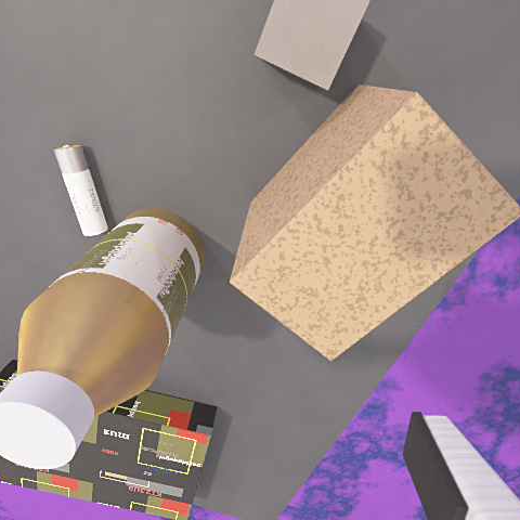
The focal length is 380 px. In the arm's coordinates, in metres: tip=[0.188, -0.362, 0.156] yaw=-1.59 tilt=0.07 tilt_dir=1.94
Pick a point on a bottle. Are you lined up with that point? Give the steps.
Bottle: pixel (95, 338)
Going straight down, the gripper lands at: (244, 210)
Offset right in the picture ≈ -0.043 m
Offset up in the picture ≈ -0.012 m
Picture right, in the arm's axes = (cos(yaw), sin(yaw)) = (cos(-1.59), sin(-1.59)) = (-0.019, -1.000)
Picture up, in the arm's axes = (-sin(yaw), cos(yaw)) = (1.000, -0.019)
Move = offset right · picture right + offset up · picture up = -0.043 · (-0.019, -1.000) + (-0.012) · (1.000, -0.019) = (-0.011, 0.043) m
New position = tip + move = (0.188, -0.362) + (-0.011, 0.043) = (0.177, -0.319) m
Length of the move = √((-0.011)² + 0.043²) = 0.044 m
Lined up (within 0.02 m)? 0.044 ≥ 0.02, so no
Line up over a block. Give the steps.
Block: pixel (310, 37)
Going straight down, the gripper lands at: (244, 210)
Offset right in the picture ≈ 0.032 m
Offset up in the picture ≈ 0.086 m
Picture right, in the arm's axes = (cos(yaw), sin(yaw)) = (cos(-1.59), sin(-1.59)) = (-0.019, -1.000)
Picture up, in the arm's axes = (-sin(yaw), cos(yaw)) = (1.000, -0.019)
Move = offset right · picture right + offset up · picture up = 0.032 · (-0.019, -1.000) + 0.086 · (1.000, -0.019) = (0.085, -0.034) m
New position = tip + move = (0.188, -0.362) + (0.085, -0.034) = (0.273, -0.396) m
Length of the move = √(0.085² + (-0.034)²) = 0.092 m
Lined up before the move (within 0.02 m)? 0.092 ≥ 0.02, so no
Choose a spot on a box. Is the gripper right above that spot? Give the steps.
Box: pixel (366, 219)
Going straight down, the gripper lands at: (244, 210)
Offset right in the picture ≈ 0.049 m
Offset up in the picture ≈ 0.030 m (measured in the arm's xy plane; from this camera angle, the point appears below the landing spot)
Picture right, in the arm's axes = (cos(yaw), sin(yaw)) = (cos(-1.59), sin(-1.59)) = (-0.019, -1.000)
Picture up, in the arm's axes = (-sin(yaw), cos(yaw)) = (1.000, -0.019)
Move = offset right · picture right + offset up · picture up = 0.049 · (-0.019, -1.000) + 0.030 · (1.000, -0.019) = (0.029, -0.050) m
New position = tip + move = (0.188, -0.362) + (0.029, -0.050) = (0.217, -0.412) m
Length of the move = √(0.029² + (-0.050)²) = 0.058 m
Lined up (within 0.02 m)? 0.058 ≥ 0.02, so no
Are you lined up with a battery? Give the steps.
Battery: pixel (81, 189)
Going straight down, the gripper lands at: (244, 210)
Offset right in the picture ≈ -0.090 m
Offset up in the picture ≈ 0.016 m
Picture right, in the arm's axes = (cos(yaw), sin(yaw)) = (cos(-1.59), sin(-1.59)) = (-0.019, -1.000)
Picture up, in the arm's axes = (-sin(yaw), cos(yaw)) = (1.000, -0.019)
Move = offset right · picture right + offset up · picture up = -0.090 · (-0.019, -1.000) + 0.016 · (1.000, -0.019) = (0.018, 0.090) m
New position = tip + move = (0.188, -0.362) + (0.018, 0.090) = (0.206, -0.272) m
Length of the move = √(0.018² + 0.090²) = 0.092 m
Lined up (within 0.02 m)? 0.092 ≥ 0.02, so no
